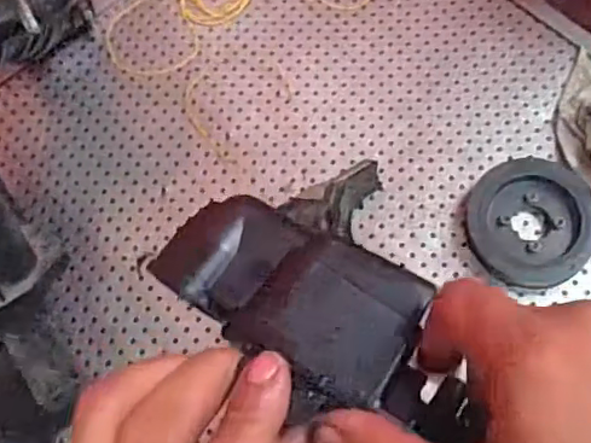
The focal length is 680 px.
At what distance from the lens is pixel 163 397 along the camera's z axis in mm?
236

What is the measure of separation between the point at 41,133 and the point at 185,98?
0.583 ft

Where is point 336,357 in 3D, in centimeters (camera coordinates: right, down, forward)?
(1.6, 5.2, 26.2)

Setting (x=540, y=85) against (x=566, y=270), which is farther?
(x=540, y=85)

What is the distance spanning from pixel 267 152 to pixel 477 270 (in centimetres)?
27.8

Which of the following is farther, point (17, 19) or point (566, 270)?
point (566, 270)

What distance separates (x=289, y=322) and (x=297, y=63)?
624mm

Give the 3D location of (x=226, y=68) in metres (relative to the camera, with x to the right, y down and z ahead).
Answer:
(-0.085, -0.191, 0.847)

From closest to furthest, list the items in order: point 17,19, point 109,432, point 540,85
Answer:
1. point 109,432
2. point 17,19
3. point 540,85

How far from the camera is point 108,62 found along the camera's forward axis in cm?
86.3

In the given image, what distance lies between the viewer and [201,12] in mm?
869

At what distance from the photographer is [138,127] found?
0.839m

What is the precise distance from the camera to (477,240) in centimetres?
73.0

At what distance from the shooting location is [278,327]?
26.9 cm

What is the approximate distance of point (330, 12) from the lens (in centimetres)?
86.6

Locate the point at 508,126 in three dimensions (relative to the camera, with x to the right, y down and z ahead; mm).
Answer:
(251, -113, 788)

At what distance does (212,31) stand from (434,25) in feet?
0.923

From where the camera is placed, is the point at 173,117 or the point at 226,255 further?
the point at 173,117

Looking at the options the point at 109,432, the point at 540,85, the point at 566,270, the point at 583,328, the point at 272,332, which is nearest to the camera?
the point at 583,328

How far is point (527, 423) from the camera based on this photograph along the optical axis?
7.79 inches

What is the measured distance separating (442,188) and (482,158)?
6.1cm

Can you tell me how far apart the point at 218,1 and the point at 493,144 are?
1.290 ft

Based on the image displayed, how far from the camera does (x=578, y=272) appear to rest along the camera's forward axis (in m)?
0.722
